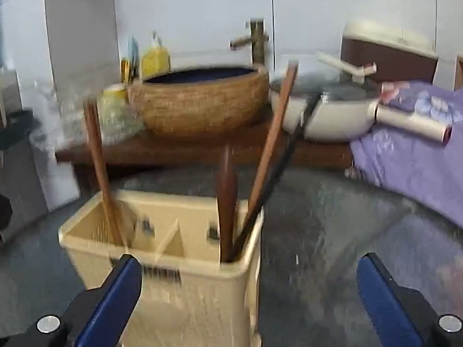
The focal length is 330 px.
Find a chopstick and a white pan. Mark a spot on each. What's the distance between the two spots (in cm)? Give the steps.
Chopstick: at (287, 85), depth ≈ 22.6 cm
White pan: at (349, 109), depth ≈ 69.2 cm
Difference in the image plane ≈ 20.9 cm
Depth difference = 69.2 − 22.6 = 46.6 cm
Distance = √(difference in the image plane² + depth difference²) = √(20.9² + 46.6²) = 51.1 cm
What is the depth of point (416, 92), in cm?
73.3
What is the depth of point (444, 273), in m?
0.351
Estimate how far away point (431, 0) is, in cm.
91.9
